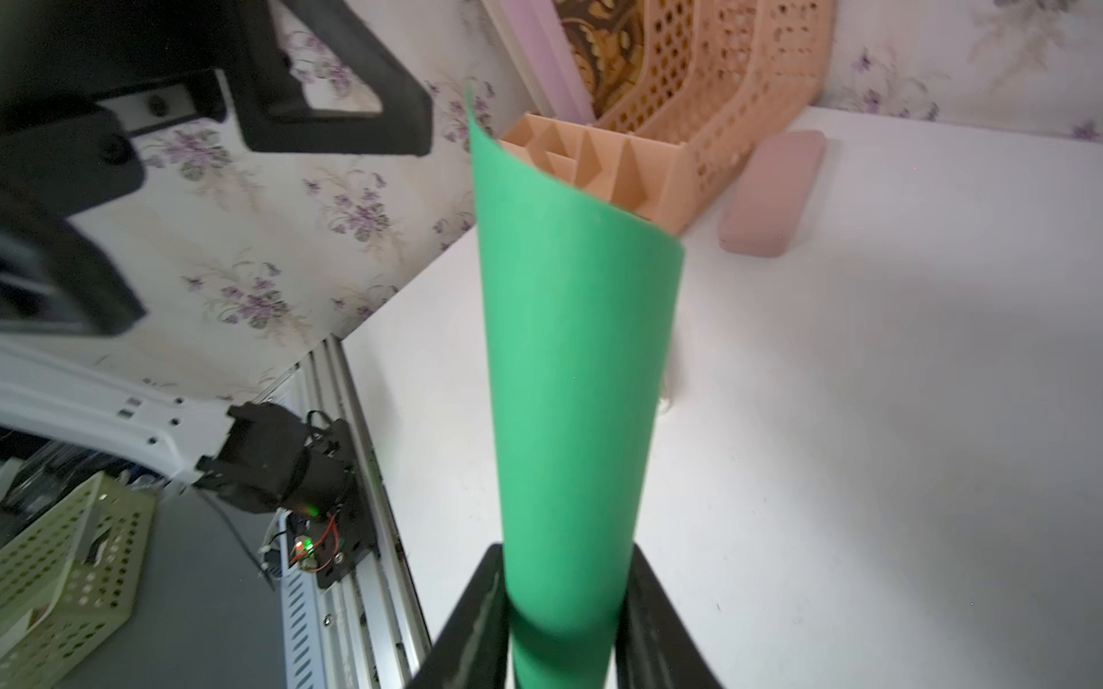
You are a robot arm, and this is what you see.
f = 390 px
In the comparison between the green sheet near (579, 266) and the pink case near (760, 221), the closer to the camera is the green sheet.
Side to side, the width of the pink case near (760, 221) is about 7.6cm.
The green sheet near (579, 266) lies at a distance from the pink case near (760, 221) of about 43.2cm.
